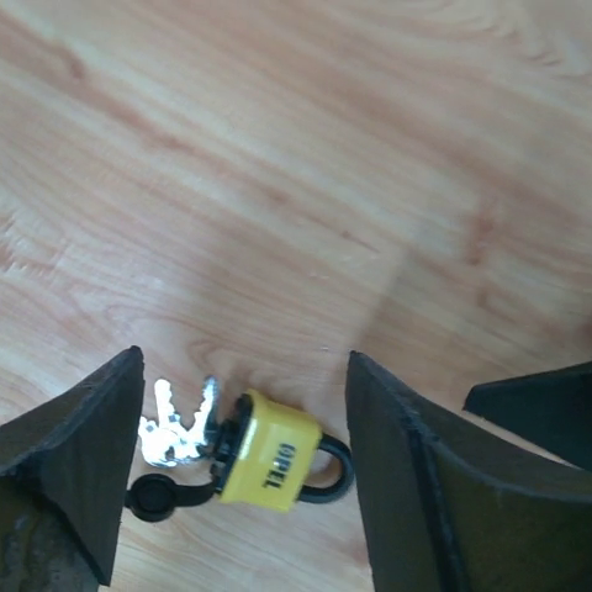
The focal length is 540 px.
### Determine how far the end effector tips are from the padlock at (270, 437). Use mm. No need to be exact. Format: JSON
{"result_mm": 92}

